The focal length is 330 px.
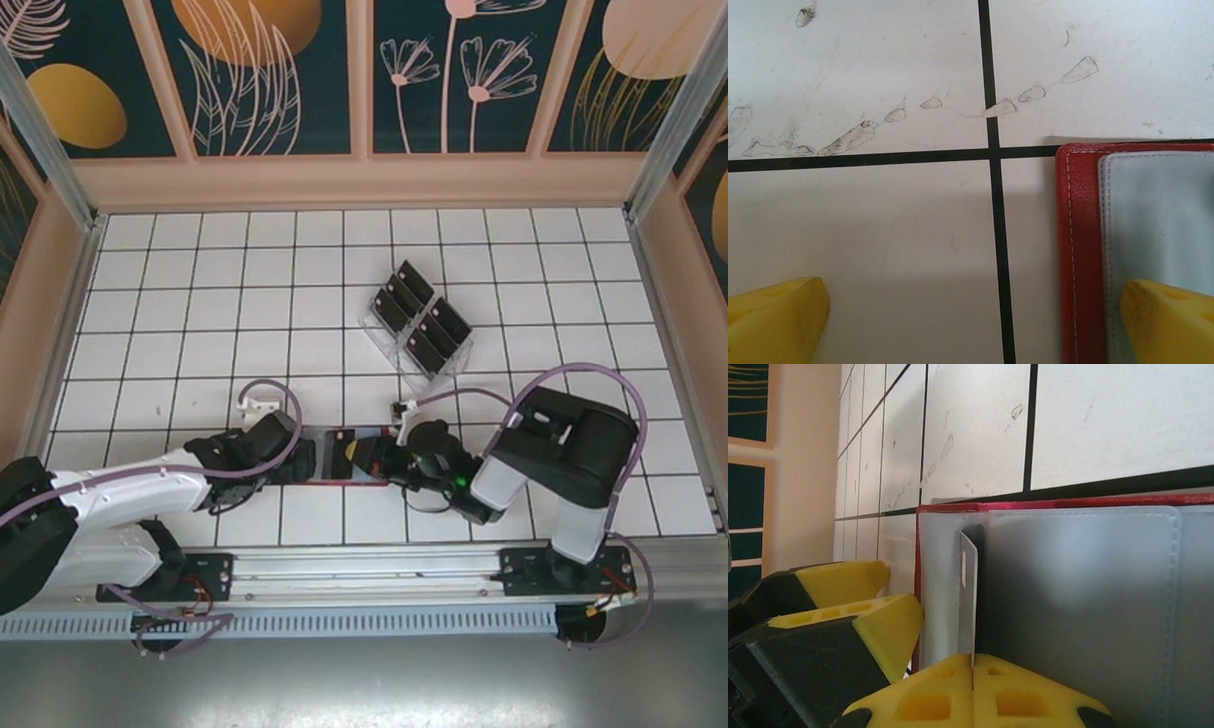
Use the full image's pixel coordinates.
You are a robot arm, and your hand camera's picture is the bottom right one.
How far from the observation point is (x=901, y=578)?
0.220 meters

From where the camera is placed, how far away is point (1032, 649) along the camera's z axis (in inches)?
3.66

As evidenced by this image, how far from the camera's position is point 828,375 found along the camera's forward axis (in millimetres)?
592

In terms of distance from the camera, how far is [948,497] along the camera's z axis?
161 millimetres

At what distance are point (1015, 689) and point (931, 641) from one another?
8.6 centimetres

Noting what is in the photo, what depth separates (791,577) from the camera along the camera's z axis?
0.732ft

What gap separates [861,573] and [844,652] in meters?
0.121

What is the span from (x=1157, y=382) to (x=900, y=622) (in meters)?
0.123

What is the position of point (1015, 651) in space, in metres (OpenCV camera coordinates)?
(0.013, 0.032, 0.099)

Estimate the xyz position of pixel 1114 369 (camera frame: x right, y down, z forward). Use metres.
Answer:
(0.035, -0.043, 0.081)

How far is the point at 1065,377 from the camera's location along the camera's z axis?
0.311 ft

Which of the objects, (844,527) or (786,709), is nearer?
(786,709)

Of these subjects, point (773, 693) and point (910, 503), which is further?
point (910, 503)

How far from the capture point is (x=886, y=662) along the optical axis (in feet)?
0.431

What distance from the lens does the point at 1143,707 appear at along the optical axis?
67mm

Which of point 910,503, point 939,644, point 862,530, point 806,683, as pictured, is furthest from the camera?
point 862,530

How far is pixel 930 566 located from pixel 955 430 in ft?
0.215
